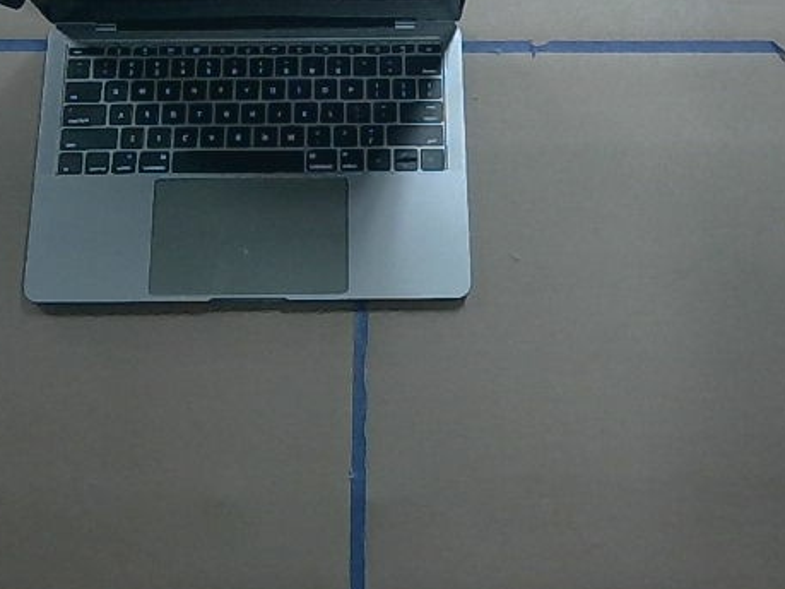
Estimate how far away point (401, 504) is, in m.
0.783
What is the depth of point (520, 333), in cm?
82.0
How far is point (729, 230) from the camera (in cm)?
85.3
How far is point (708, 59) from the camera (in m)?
0.896
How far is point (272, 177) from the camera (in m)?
0.852
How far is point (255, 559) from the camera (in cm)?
76.6
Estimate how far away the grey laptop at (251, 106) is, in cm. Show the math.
Real span: about 31.0 cm
Edges: (38, 106), (464, 106)
Span in pixels = 464 - 38 = 426 px
Focal length: about 1200 px
Distance = focal length * real span / span in pixels = 1200 * 31.0 / 426 = 87.3 cm
